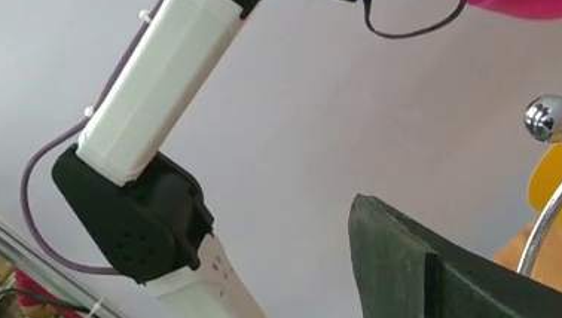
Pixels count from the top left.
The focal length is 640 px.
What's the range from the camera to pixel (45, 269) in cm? 93.9 cm
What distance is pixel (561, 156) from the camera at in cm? 49.2 cm
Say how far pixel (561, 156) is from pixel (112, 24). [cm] 56.3 cm
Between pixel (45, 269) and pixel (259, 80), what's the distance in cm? 43.8 cm
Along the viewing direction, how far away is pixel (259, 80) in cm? 82.8 cm
